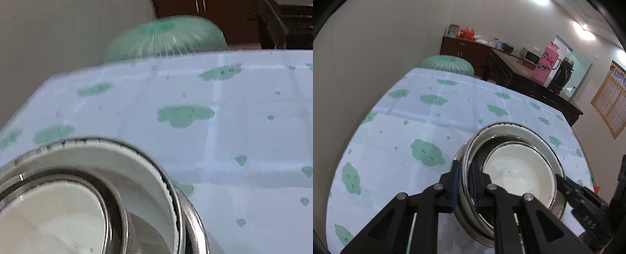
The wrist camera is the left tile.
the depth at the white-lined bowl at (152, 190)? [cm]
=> 14.5 cm
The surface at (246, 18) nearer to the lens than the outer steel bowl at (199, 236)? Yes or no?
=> no
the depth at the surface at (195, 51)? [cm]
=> 105.1 cm
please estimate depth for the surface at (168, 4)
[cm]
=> 239.0 cm
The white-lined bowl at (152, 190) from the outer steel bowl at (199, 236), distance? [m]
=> 0.035 m
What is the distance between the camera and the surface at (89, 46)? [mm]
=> 1340 mm
